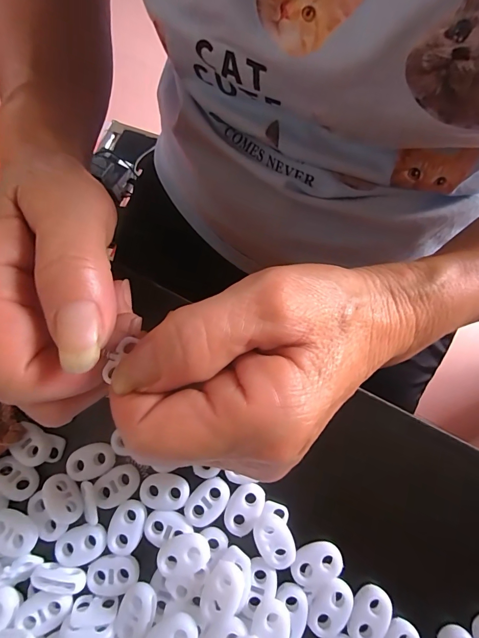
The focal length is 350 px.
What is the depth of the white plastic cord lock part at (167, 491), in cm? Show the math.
Opposite edges: (139, 491), (189, 491)
Real span ≈ 2.3 cm
Span in pixels = 189 - 139 = 50 px
Depth = focal length × real span / span in pixels = 350 × 2.3 / 50 = 16.1 cm
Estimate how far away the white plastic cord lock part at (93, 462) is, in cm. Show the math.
Opposite edges: (67, 473), (113, 450)
Real span ≈ 2.4 cm
Span in pixels = √((113 - 67)² + (473 - 450)²) = 51 px
Depth = focal length × real span / span in pixels = 350 × 2.4 / 51 = 16.5 cm
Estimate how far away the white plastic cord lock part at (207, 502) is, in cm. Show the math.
Opposite edges: (225, 481), (188, 522)
Real span ≈ 2.5 cm
Span in pixels = √((225 - 188)² + (522 - 481)²) = 55 px
Depth = focal length × real span / span in pixels = 350 × 2.5 / 55 = 15.9 cm
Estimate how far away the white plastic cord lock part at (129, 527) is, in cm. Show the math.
Opposite edges: (133, 500), (119, 555)
Real span ≈ 2.6 cm
Span in pixels = √((133 - 119)² + (555 - 500)²) = 57 px
Depth = focal length × real span / span in pixels = 350 × 2.6 / 57 = 16.0 cm
